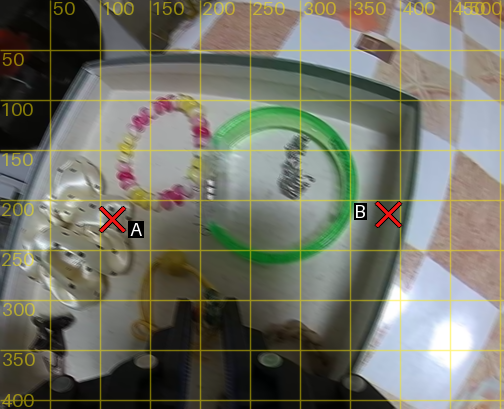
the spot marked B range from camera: 0.121 m
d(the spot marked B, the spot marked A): 0.139 m
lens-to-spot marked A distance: 0.131 m
